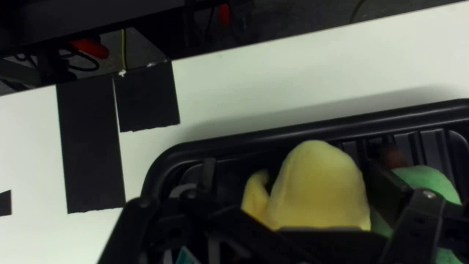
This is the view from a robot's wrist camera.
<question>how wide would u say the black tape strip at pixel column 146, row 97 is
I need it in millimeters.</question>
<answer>I'd estimate 50 mm.</answer>
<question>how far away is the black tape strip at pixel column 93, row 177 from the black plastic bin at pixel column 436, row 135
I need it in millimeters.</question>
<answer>258 mm or so.</answer>
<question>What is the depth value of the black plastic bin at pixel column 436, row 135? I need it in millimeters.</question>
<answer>185 mm from the camera.</answer>
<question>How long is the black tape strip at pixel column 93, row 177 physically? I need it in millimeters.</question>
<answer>That's around 108 mm.</answer>
